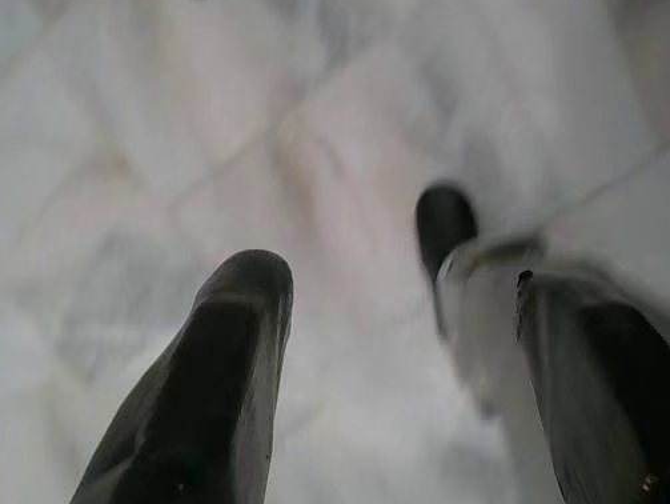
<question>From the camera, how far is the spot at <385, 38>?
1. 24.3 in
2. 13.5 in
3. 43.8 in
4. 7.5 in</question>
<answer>1.</answer>
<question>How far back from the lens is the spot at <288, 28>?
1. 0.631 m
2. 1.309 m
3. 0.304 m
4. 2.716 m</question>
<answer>1.</answer>
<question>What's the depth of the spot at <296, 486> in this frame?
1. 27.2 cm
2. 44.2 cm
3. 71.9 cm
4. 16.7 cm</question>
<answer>3.</answer>
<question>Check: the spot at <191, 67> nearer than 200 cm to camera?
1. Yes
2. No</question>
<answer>1.</answer>
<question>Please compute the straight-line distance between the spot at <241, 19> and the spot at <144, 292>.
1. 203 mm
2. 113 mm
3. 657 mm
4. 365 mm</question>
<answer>4.</answer>
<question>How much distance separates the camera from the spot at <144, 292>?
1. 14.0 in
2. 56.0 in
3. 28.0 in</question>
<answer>3.</answer>
